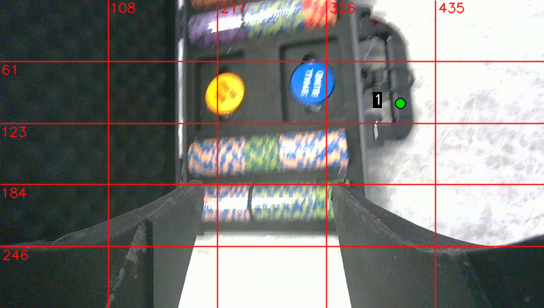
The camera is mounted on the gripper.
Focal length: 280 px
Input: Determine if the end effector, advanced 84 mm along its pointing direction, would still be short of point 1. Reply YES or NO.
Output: YES
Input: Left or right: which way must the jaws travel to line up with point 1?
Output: right
